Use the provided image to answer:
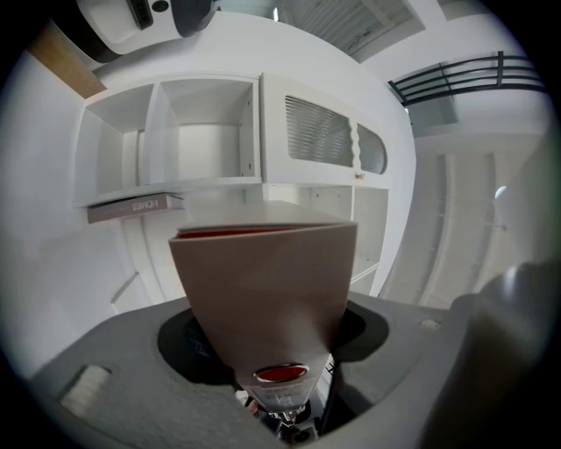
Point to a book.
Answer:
[135,205]

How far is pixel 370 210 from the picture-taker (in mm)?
658

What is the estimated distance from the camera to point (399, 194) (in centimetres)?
113.2

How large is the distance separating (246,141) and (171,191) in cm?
24.8

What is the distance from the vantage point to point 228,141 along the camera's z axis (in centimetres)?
46.4

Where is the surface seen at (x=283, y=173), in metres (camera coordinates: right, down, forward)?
(0.010, -0.118, 0.296)

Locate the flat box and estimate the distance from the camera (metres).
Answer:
[267,286], 0.058 metres

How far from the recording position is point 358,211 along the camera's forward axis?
2.406 ft

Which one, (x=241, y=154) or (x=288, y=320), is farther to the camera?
(x=241, y=154)

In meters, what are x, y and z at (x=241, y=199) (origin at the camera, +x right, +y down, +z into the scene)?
(-0.156, -0.100, 0.530)

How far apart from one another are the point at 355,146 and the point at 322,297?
508 millimetres

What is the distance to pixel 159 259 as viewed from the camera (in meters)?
0.423

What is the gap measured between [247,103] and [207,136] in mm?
229

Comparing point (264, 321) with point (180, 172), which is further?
point (180, 172)

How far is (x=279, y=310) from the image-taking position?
0.062m

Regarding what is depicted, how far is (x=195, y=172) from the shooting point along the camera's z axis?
0.435 meters

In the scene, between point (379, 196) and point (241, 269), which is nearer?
point (241, 269)

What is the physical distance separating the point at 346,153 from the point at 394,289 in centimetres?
548.4

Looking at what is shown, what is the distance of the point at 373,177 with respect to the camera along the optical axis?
0.457 m
